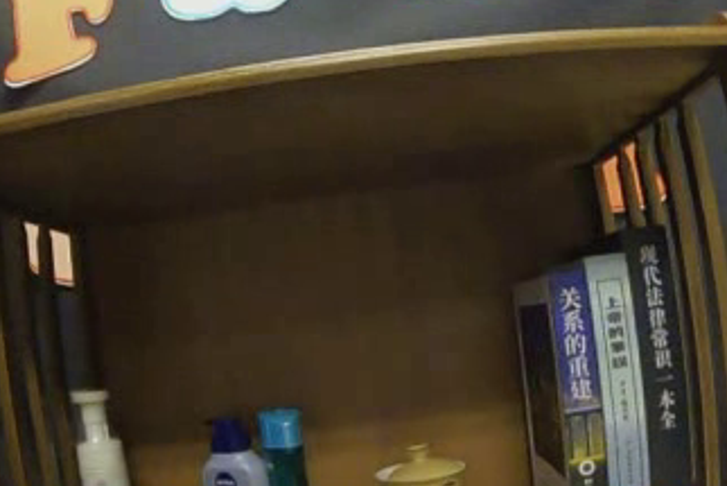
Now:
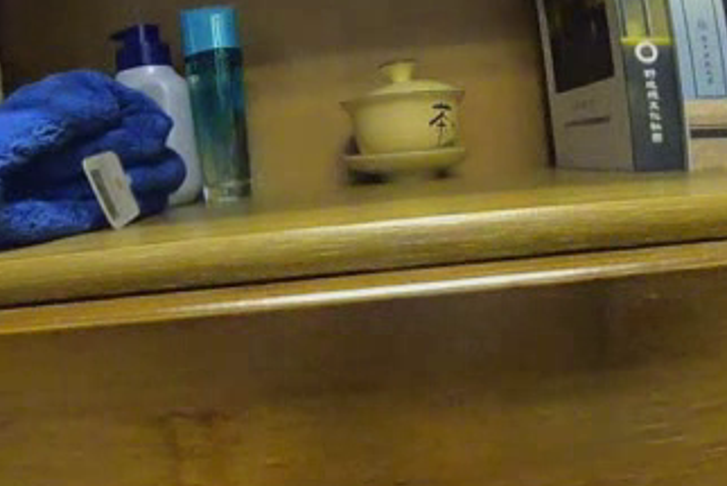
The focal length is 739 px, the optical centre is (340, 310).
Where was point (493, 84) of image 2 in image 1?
[487, 442]
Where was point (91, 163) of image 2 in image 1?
out of view
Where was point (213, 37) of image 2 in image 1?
[284, 437]
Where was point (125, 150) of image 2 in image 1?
out of view
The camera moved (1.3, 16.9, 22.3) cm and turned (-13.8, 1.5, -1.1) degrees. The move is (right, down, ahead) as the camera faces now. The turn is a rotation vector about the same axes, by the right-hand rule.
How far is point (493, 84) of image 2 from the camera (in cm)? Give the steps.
In image 1: (487, 442)
Lens distortion: too large to triangulate
Depth by eye ≈ 54.5 cm
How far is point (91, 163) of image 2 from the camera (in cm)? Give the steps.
In image 1: out of view, so can't triangulate
Depth by eye ≈ 30.5 cm
